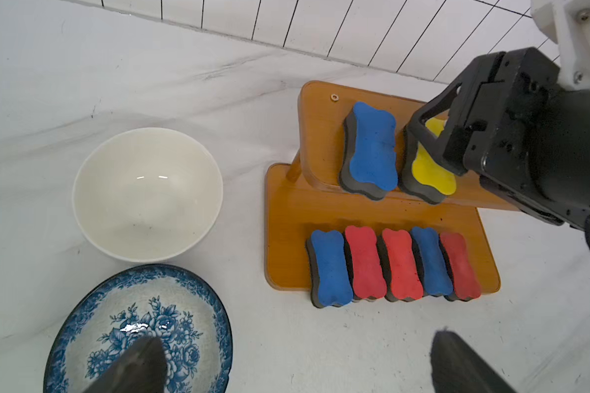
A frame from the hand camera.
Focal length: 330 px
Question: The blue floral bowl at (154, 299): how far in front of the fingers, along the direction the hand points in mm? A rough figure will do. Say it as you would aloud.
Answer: One hundred thirty-five millimetres

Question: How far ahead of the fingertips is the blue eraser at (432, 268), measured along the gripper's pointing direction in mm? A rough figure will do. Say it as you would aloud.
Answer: Two hundred seven millimetres

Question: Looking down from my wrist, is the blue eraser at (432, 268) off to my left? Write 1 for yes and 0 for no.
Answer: 0

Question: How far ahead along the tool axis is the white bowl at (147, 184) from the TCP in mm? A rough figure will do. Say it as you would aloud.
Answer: Two hundred twenty-three millimetres

